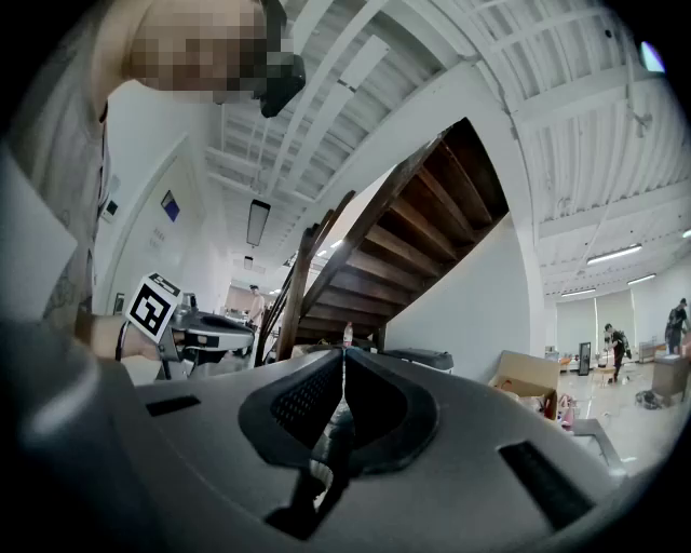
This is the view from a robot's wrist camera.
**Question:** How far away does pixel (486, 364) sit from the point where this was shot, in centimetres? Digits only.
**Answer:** 112.7

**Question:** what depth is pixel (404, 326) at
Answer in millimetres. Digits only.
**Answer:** 2047

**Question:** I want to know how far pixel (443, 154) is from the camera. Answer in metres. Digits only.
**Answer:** 0.846

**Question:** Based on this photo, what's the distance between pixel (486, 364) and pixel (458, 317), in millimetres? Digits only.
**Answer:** 555

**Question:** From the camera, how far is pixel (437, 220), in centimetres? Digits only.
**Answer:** 129.4

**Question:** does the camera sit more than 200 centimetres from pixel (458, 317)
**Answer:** no

